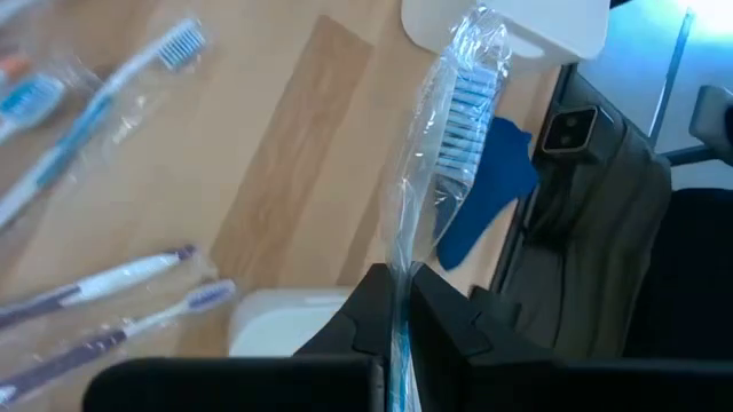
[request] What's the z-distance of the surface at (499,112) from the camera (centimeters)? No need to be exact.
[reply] 34 cm
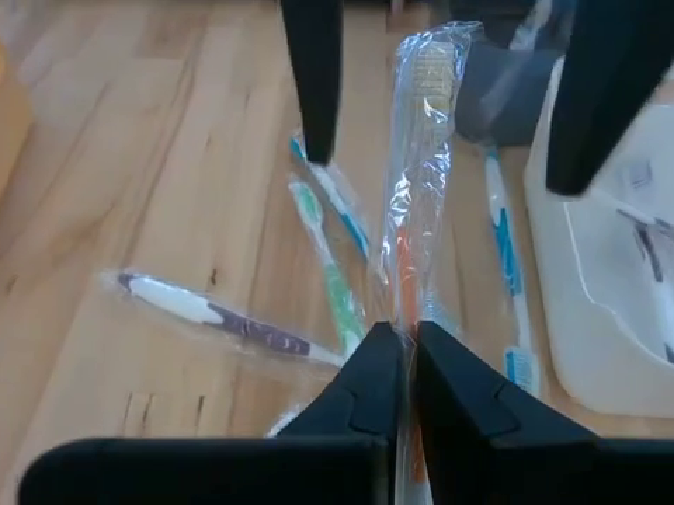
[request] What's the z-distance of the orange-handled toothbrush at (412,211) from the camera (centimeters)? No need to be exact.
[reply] 12 cm
